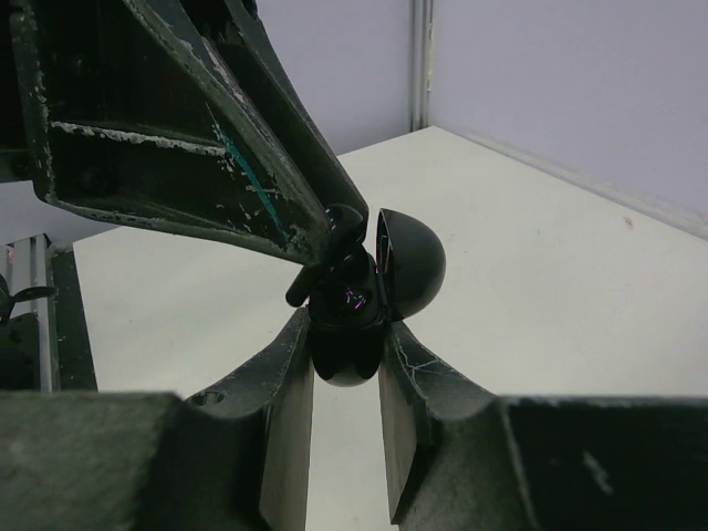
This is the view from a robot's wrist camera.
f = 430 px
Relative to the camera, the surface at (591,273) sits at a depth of 50.8 cm.
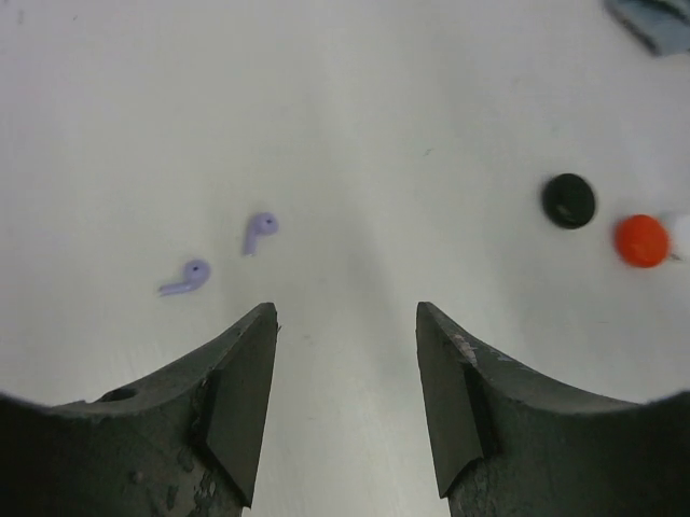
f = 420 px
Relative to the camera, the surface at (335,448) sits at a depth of 27.8 cm.
